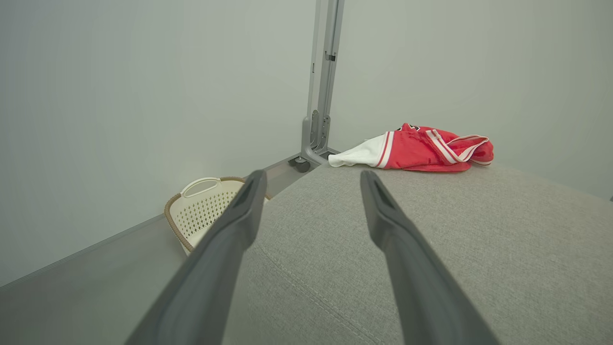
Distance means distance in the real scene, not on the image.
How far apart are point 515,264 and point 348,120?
0.733m

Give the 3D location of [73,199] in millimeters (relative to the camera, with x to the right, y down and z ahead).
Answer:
(-453, 69, 435)

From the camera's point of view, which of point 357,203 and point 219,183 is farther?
point 219,183

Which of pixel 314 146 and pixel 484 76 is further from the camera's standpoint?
pixel 314 146

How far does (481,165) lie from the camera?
1.410 ft

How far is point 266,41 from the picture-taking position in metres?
0.628

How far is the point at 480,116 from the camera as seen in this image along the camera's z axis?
0.668m

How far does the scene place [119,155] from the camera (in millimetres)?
468

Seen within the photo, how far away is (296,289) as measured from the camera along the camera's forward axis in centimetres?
22.5

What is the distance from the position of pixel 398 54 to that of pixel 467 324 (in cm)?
82.8

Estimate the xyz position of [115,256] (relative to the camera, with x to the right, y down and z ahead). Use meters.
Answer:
(-0.429, 0.208, 0.506)

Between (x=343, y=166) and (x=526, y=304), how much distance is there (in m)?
0.280

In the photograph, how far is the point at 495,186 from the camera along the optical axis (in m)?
0.370

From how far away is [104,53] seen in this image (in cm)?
38.9

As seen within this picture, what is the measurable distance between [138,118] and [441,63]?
797 mm

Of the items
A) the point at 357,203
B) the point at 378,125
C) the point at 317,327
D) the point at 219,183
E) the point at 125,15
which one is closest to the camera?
the point at 317,327

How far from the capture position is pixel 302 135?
92.0 cm

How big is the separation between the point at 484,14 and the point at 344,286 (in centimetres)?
75.4

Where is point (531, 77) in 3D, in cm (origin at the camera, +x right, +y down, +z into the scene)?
(57.4, -22.0, 57.4)

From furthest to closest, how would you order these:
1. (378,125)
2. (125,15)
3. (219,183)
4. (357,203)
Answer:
1. (378,125)
2. (219,183)
3. (125,15)
4. (357,203)

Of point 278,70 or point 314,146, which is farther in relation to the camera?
point 314,146

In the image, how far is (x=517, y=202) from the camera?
33.7 centimetres

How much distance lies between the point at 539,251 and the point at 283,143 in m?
0.715
